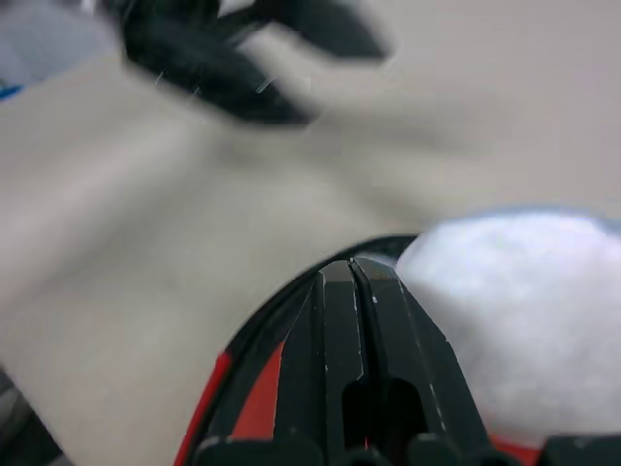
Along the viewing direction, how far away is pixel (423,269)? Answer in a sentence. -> Looking through the camera, pixel (423,269) is about 10.7 cm away.
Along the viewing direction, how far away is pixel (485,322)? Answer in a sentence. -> Looking through the camera, pixel (485,322) is about 9.3 cm away.
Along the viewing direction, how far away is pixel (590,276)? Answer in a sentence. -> Looking through the camera, pixel (590,276) is about 9.2 cm away.
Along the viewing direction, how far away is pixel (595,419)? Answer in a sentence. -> Looking through the camera, pixel (595,419) is about 8.6 cm away.
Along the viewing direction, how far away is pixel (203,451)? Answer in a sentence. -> Looking through the camera, pixel (203,451) is about 4.9 cm away.
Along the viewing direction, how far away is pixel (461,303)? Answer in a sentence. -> Looking through the camera, pixel (461,303) is about 9.7 cm away.
